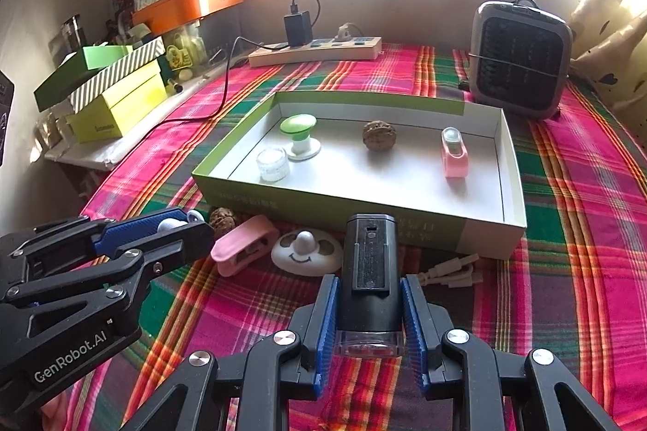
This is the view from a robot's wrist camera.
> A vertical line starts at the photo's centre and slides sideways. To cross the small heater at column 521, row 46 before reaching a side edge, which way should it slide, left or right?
right
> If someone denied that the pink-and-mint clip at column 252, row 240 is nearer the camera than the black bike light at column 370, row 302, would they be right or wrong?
right
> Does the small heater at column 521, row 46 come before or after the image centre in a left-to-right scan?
after
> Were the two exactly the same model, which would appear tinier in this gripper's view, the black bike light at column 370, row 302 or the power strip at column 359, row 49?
the power strip
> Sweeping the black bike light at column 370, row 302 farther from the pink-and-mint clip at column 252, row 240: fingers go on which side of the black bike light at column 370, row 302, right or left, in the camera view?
left
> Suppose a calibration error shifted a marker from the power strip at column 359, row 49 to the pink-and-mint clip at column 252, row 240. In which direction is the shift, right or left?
left
